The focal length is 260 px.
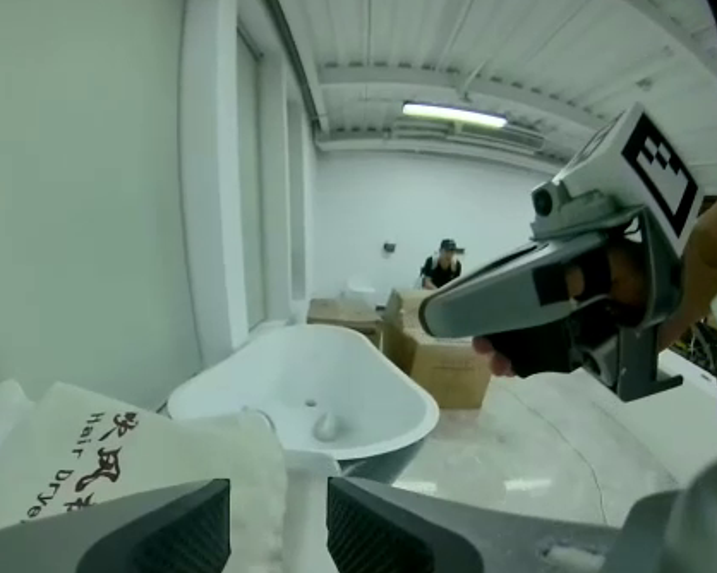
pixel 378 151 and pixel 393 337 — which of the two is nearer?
pixel 393 337

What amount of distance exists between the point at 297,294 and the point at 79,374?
7.924ft

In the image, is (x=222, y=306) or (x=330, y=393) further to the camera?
(x=330, y=393)

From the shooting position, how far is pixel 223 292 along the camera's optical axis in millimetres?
973

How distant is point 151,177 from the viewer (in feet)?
2.337

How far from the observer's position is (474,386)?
5.424 ft

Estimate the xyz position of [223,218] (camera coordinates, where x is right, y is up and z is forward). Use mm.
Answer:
(-518, 293, 955)

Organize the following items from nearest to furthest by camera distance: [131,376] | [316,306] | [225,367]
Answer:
[131,376]
[225,367]
[316,306]

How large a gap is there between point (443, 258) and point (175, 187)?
2.817 meters

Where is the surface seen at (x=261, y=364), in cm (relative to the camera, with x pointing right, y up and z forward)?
(-47.3, -38.1, 117.9)

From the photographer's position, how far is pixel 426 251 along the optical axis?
4.235m

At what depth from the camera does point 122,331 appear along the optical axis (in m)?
0.545

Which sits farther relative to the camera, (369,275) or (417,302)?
(369,275)

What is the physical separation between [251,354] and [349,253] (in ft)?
10.452

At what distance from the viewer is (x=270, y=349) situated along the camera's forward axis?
1.290m

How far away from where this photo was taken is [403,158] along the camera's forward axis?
13.229 ft

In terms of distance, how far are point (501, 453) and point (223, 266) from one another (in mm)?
1793

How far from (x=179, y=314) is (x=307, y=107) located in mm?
3088

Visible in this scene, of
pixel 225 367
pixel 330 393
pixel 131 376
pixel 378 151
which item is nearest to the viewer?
pixel 131 376

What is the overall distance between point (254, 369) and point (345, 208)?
3363 millimetres

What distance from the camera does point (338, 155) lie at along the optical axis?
394.2 cm

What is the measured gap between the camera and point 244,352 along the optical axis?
103.4 cm

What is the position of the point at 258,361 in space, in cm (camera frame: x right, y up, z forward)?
(-47.1, -34.9, 113.1)
